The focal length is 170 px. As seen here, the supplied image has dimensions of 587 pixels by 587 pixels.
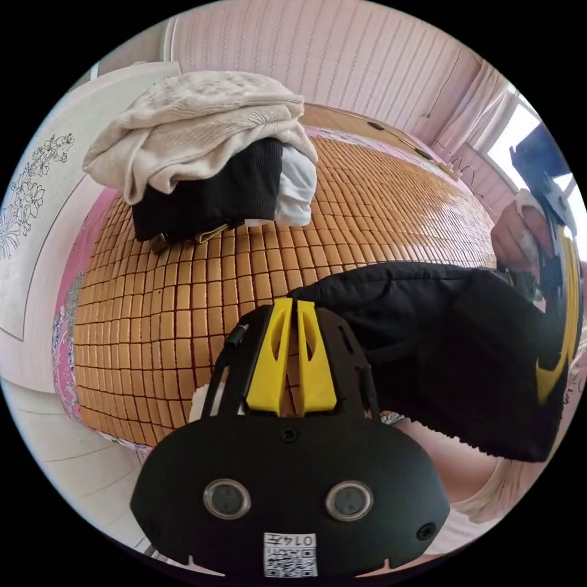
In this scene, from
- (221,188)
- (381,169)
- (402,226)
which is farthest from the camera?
(381,169)

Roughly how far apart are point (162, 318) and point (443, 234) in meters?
0.66

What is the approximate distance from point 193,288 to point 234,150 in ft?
0.56

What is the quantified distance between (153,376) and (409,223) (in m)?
0.56

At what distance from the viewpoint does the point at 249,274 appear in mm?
222

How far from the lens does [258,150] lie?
12.9 cm

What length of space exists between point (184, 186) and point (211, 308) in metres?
0.14

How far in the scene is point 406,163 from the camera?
0.52 m

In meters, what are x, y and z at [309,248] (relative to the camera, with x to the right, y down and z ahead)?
(0.020, -0.076, 0.251)

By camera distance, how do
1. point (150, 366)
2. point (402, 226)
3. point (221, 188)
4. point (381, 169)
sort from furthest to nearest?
point (381, 169) > point (402, 226) > point (150, 366) > point (221, 188)

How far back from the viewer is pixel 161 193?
0.389ft

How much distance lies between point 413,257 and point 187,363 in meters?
0.41

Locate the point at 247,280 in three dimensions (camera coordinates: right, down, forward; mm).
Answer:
(-64, -24, 219)

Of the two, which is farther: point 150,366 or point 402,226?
point 402,226

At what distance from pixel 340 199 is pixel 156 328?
0.39 m

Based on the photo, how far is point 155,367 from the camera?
0.533 ft

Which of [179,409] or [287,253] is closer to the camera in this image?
[179,409]

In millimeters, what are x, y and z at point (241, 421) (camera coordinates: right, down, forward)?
(-19, 42, 48)

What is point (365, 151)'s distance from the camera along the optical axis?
1.536 ft

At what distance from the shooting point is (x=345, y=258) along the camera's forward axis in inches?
9.95

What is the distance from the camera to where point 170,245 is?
8.63 inches

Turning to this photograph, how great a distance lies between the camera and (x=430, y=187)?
478 millimetres

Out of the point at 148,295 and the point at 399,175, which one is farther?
the point at 399,175
